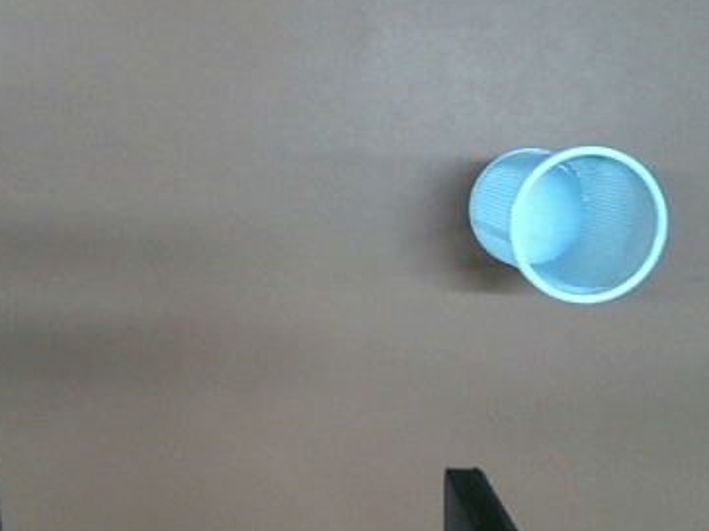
What's the camera depth reading for the spot at pixel (596,393)? (in metres) Answer in a sentence.
The spot at pixel (596,393) sits about 0.560 metres away.

how far away is the spot at pixel (434,422) from the camera in this shot
(in metres) Tell me briefly.
About 0.552 metres from the camera.

Based on this photo, what's the distance between the spot at pixel (596,393) and the spot at pixel (309,399)? (in metres) Tell me briefly.
Around 0.203 metres, point to point.

What depth would a depth sensor at the camera report for the spot at pixel (555,258)? (in metres) Tell me briefly.
Looks like 0.529 metres.

